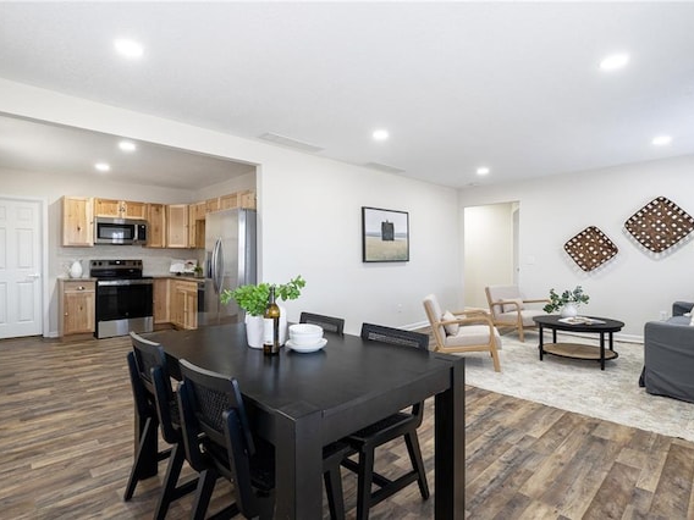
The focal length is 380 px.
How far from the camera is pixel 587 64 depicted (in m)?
2.64

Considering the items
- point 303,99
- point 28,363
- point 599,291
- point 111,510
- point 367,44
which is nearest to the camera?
point 111,510

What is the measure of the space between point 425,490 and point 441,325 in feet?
7.30

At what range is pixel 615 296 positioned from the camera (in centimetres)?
566

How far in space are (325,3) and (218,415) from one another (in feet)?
6.74

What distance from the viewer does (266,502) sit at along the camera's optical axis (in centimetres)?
133

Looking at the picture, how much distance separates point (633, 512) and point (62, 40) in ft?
13.5

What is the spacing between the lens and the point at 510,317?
5.50 metres

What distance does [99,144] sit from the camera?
4363mm

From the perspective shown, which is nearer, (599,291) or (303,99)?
(303,99)

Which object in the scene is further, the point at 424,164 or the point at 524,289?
the point at 524,289

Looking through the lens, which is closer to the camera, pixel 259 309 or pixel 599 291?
pixel 259 309

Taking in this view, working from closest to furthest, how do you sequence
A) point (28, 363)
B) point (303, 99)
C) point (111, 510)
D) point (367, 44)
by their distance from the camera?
point (111, 510) < point (367, 44) < point (303, 99) < point (28, 363)

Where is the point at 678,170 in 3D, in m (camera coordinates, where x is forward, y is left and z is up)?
(5.15, -4.53, 1.23)

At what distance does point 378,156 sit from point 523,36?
2.84 metres

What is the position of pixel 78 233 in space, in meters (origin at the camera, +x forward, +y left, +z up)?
(5.89, 4.19, 0.41)

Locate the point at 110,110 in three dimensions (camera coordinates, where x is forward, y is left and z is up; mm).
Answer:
(3293, 2064, 1308)

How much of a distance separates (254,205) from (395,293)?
2633mm

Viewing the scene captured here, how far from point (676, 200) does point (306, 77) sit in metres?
5.38

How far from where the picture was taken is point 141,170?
18.4 feet

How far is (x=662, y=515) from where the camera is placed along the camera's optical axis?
1.82m

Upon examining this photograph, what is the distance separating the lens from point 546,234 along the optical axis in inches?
249

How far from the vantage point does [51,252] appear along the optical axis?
5961 mm
